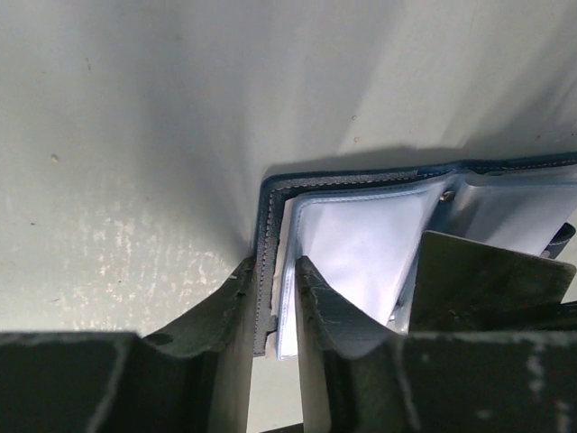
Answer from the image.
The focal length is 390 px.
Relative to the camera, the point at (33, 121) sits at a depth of 4 inches.
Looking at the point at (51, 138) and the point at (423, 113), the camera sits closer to the point at (51, 138).
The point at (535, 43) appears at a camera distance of 5 inches.
